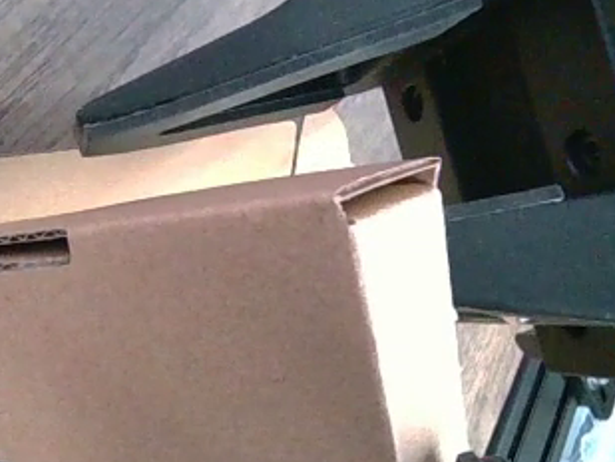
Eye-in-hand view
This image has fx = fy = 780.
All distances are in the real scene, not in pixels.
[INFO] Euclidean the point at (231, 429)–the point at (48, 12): 15 cm
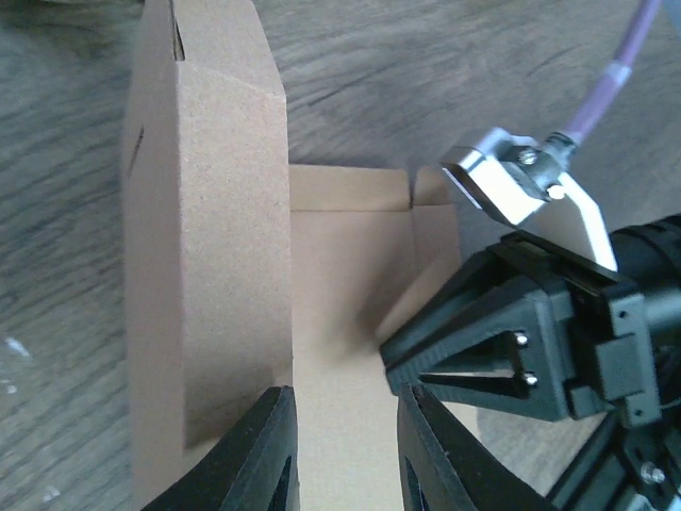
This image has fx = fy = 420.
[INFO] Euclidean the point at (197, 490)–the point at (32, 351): 17 cm
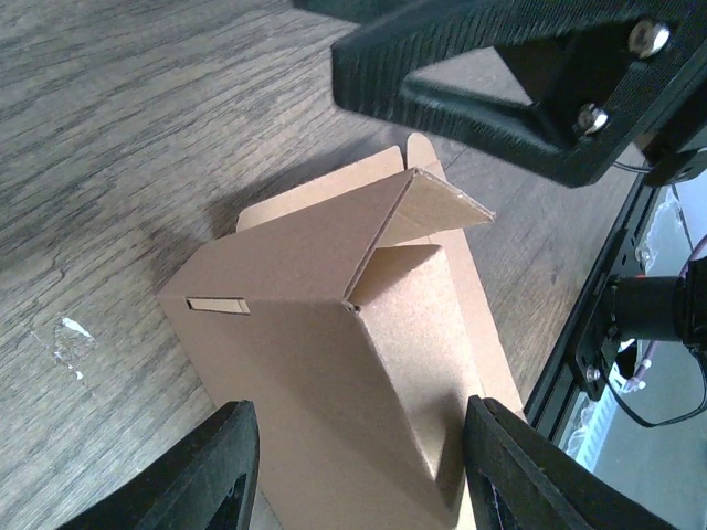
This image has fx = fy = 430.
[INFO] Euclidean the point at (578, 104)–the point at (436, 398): 8 cm
